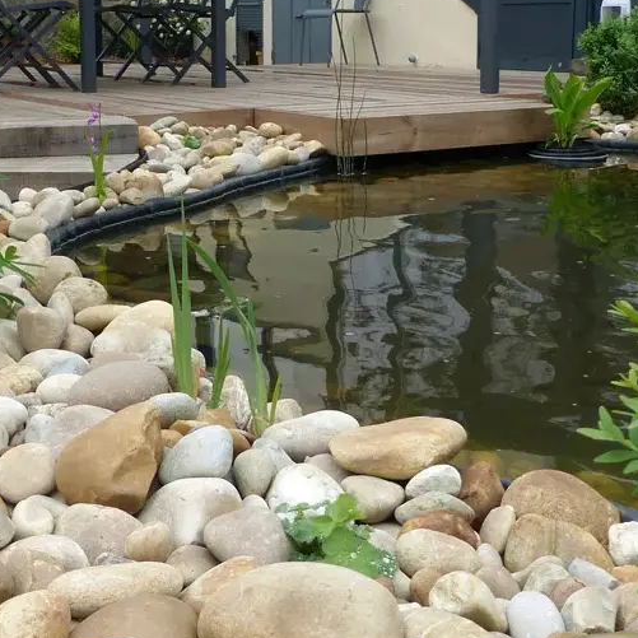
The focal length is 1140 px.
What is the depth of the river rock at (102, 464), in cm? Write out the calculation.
Edges: (135, 404), (134, 514)
Real size ≈ 17.4 cm
Apparent size = √((135 − 134)² + (514 − 404)²) = 110 px
Distance = focal length × real size ÷ apparent size = 1140 × 17.4 ÷ 110 = 180.3 cm
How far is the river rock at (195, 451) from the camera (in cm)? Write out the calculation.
Edges: (163, 455), (233, 455)
Real size ≈ 11.6 cm
Apparent size = 233 − 163 = 70 px
Distance = focal length × real size ÷ apparent size = 1140 × 11.6 ÷ 70 = 188.9 cm
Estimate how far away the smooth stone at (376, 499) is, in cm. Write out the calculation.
Edges: (343, 490), (404, 490)
Real size ≈ 9.9 cm
Apparent size = 404 − 343 = 61 px
Distance = focal length × real size ÷ apparent size = 1140 × 9.9 ÷ 61 = 185.0 cm
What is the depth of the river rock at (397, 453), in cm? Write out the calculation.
Edges: (334, 461), (467, 434)
Real size ≈ 22.9 cm
Apparent size = √((467 − 334)² + (461 − 434)²) = 136 px
Distance = focal length × real size ÷ apparent size = 1140 × 22.9 ÷ 136 = 192.0 cm
